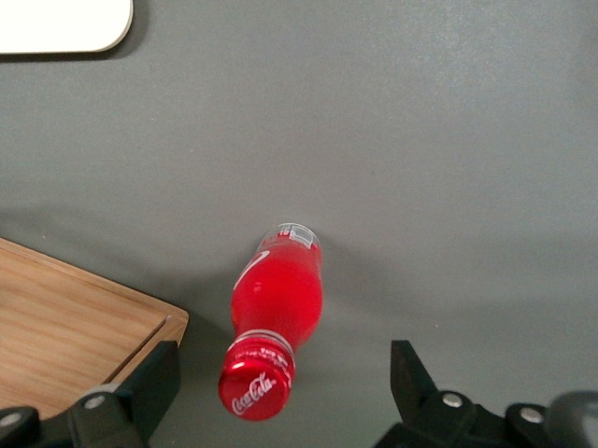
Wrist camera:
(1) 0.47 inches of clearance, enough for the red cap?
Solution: no
